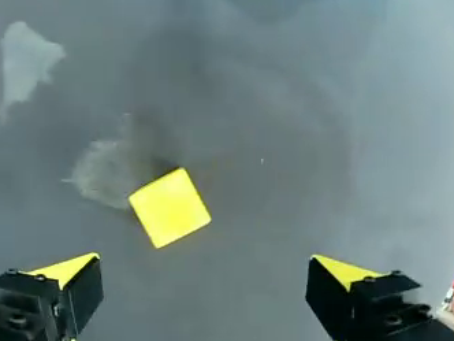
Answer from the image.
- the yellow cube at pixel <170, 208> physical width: 3 centimetres.
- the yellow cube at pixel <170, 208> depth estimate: 14 centimetres.
